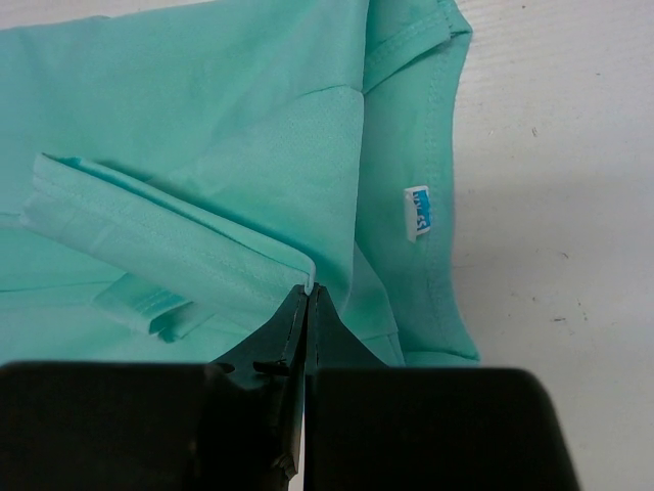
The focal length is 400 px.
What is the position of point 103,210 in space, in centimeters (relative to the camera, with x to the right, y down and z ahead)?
(-11.5, -2.1, 20.4)

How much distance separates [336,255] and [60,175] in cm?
15.1

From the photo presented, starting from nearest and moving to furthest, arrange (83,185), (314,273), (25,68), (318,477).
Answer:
(318,477)
(314,273)
(83,185)
(25,68)

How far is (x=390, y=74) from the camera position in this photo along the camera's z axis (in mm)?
197

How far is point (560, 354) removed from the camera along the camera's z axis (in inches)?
8.85

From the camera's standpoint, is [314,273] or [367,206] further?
[367,206]

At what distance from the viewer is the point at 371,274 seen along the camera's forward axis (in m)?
0.221

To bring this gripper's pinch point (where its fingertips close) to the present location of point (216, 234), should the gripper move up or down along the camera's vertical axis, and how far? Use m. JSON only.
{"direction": "up", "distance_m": 0.025}

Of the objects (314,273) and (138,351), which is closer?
(314,273)

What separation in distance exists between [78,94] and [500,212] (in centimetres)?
24.4

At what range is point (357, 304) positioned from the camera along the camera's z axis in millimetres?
220

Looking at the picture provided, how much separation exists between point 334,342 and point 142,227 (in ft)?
0.481

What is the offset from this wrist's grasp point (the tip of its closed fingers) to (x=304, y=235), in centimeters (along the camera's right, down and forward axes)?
(-0.4, -2.4, 3.6)

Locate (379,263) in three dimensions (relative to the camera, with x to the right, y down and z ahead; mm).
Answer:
(29, 7, 226)

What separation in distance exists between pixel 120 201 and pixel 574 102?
0.229 meters

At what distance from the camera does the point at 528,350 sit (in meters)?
0.227

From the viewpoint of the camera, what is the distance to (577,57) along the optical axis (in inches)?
7.25

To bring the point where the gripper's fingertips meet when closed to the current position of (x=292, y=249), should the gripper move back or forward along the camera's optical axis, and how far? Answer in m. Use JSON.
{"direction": "forward", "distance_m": 0.028}

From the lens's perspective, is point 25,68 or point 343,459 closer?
point 343,459

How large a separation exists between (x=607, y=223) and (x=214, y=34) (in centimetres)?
22.3

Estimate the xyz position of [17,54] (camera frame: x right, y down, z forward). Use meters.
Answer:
(-0.176, -0.112, 0.225)

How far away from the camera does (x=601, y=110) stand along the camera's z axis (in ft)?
0.618

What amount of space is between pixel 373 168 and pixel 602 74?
0.114 meters

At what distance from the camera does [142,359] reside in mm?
267

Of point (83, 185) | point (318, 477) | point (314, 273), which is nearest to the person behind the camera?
point (318, 477)

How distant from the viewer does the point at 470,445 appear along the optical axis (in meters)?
0.030

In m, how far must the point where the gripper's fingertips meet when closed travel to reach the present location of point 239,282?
0.049
